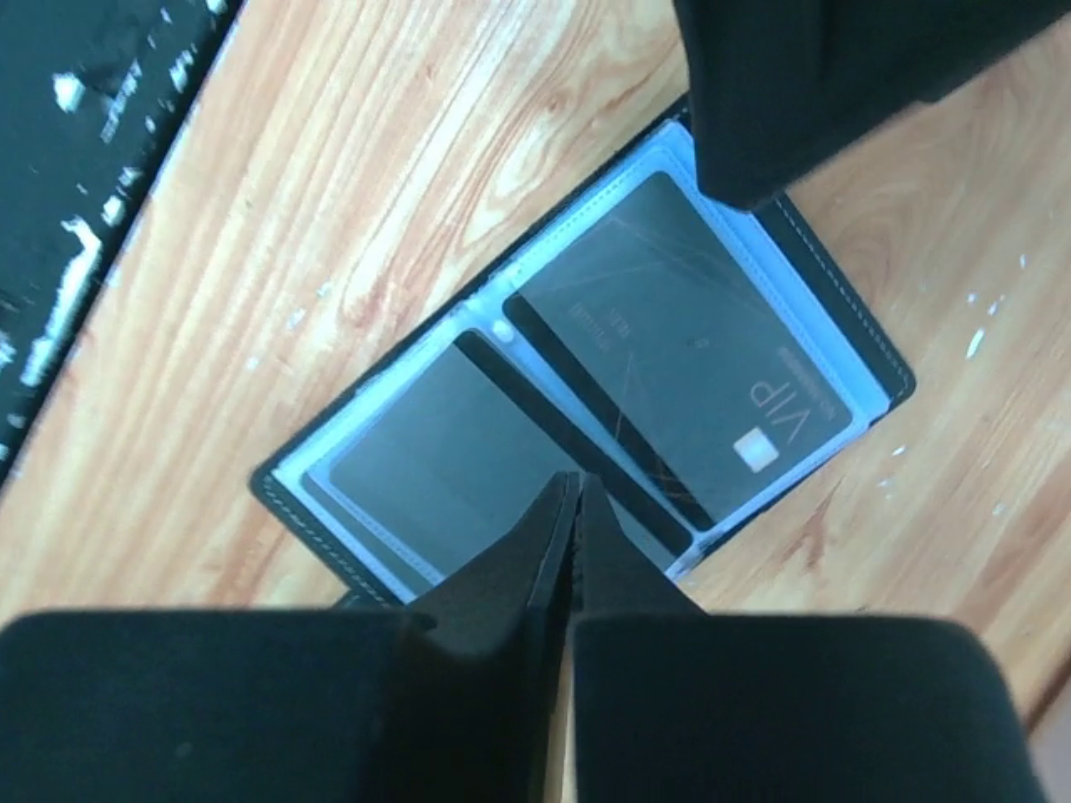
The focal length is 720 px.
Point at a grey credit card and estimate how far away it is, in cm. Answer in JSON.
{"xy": [648, 318], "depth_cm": 18.6}
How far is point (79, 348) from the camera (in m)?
0.182
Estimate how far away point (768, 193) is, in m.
0.119
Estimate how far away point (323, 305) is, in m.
0.187
